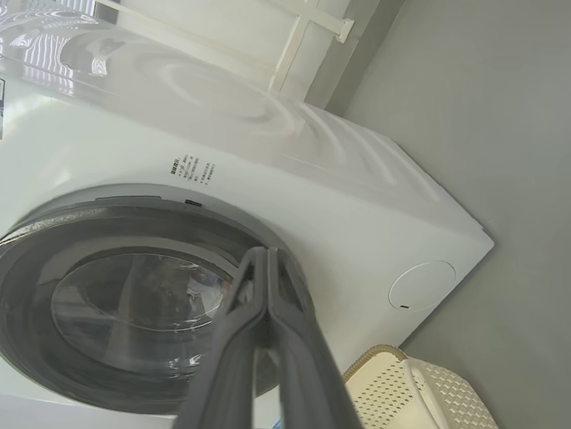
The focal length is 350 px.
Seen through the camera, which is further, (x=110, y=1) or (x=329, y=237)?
(x=110, y=1)

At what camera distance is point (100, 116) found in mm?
334

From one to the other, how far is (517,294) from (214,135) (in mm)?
433

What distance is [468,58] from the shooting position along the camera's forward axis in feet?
2.221

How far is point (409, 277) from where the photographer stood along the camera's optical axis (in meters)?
0.510

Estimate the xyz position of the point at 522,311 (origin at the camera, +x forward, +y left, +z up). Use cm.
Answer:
(46.6, -29.7, -12.1)

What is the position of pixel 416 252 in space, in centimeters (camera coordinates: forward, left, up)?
(48.4, -17.3, -4.9)

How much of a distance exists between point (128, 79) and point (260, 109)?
20.3cm

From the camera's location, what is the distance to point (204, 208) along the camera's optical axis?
379 millimetres

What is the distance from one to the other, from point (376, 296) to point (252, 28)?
855mm

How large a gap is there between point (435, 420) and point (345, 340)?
0.646 ft

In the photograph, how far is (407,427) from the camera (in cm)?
58.5

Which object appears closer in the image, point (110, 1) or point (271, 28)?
point (110, 1)

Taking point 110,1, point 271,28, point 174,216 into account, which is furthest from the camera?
point 271,28

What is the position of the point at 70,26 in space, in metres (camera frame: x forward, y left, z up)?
(0.479, 0.318, 0.278)

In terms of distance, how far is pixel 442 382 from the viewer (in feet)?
1.522

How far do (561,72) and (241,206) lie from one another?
1.558 ft

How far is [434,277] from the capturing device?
1.692 feet

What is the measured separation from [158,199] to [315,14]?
2.853 feet

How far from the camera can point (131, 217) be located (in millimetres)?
356

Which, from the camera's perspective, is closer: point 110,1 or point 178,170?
point 178,170

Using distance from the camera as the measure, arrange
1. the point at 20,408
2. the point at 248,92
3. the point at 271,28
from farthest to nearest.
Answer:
the point at 20,408
the point at 271,28
the point at 248,92

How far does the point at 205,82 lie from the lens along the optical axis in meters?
0.539
